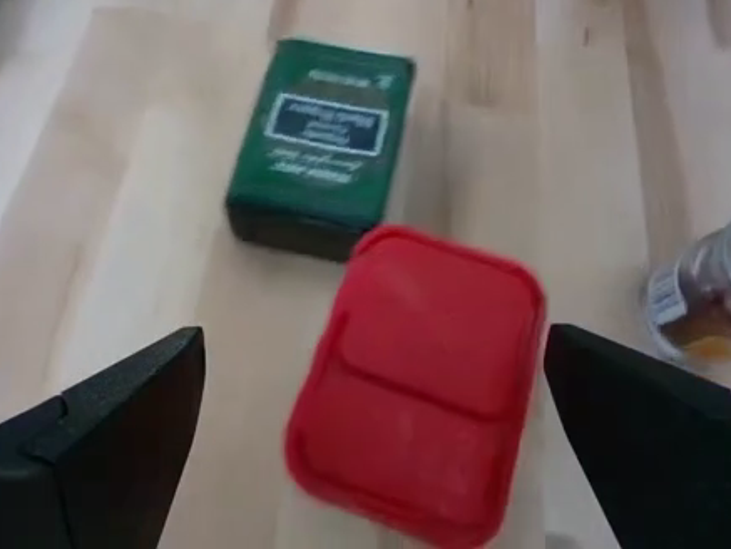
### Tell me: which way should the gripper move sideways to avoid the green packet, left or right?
Right

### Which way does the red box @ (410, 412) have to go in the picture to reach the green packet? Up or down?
Up

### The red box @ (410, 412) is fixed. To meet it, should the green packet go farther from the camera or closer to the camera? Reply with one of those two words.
Closer

